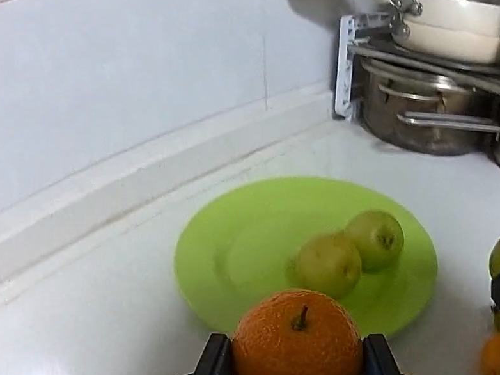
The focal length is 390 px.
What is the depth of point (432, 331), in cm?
28.3
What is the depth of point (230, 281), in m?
0.312
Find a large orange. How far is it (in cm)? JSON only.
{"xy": [298, 354], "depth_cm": 10.2}
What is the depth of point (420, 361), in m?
0.263
